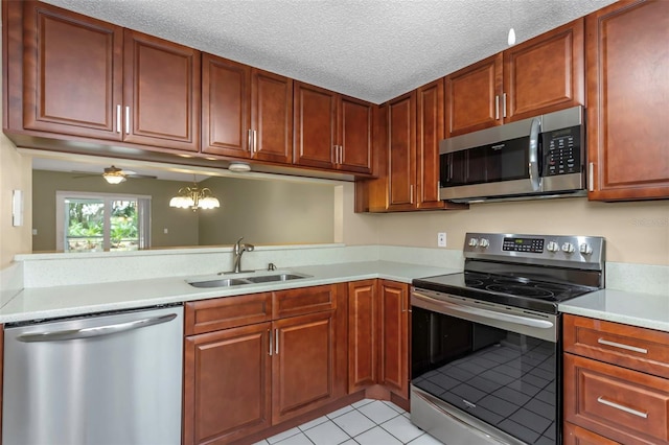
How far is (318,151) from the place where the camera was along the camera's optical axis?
7.95 ft

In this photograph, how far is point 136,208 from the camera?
7891 millimetres

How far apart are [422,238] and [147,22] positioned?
7.66 ft

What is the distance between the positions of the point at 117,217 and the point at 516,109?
27.0 feet

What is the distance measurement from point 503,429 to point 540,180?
4.18 feet

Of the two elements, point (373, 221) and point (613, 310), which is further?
point (373, 221)

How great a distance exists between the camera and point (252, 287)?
1.83 m

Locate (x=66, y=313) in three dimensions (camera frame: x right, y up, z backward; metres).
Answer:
(-1.10, -0.37, -1.37)

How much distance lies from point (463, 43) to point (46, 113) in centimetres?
217

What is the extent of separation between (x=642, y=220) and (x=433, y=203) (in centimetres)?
111

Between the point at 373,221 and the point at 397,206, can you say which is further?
the point at 373,221

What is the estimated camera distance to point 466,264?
241cm

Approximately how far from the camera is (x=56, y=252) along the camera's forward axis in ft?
6.23

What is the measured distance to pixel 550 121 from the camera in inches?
69.3

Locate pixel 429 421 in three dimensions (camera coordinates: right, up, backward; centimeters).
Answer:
(55, -115, -194)

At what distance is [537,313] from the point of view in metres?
1.49

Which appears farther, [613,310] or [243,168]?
[243,168]

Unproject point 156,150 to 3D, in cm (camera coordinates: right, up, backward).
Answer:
(-99, 40, -185)

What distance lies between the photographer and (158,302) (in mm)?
1567

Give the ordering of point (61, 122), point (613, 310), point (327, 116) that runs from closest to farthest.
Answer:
point (613, 310) → point (61, 122) → point (327, 116)

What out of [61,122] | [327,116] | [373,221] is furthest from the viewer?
[373,221]

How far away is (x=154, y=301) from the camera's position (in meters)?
1.56

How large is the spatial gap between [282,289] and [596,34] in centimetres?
205
